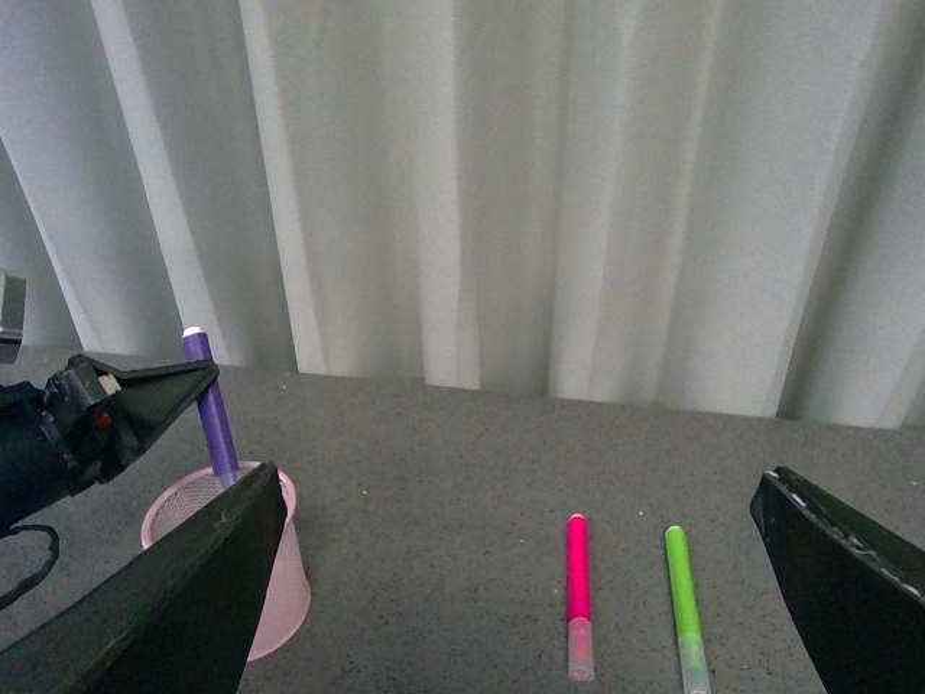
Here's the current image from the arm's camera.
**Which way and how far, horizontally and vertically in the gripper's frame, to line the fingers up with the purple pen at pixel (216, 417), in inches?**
The in-plane displacement from the gripper axis to the purple pen at pixel (216, 417) amounts to 6 inches left and 5 inches down.

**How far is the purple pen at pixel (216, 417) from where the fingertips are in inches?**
12 inches.

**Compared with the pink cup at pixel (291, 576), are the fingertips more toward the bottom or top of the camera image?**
The fingertips are closer to the top edge than the pink cup at pixel (291, 576).

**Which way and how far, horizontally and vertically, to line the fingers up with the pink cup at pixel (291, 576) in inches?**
Go 5 inches left and 10 inches down.

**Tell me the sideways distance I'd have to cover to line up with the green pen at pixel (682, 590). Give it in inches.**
Maybe 6 inches right.

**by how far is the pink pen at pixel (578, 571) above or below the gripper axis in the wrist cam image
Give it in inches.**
About 11 inches down.

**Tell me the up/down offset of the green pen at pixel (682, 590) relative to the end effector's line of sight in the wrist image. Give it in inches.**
The green pen at pixel (682, 590) is 11 inches down.

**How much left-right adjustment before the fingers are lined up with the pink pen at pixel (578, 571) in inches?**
For the pink pen at pixel (578, 571): 3 inches right.

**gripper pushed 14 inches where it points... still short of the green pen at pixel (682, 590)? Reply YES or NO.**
NO

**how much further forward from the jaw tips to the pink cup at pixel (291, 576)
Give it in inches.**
Something like 7 inches.

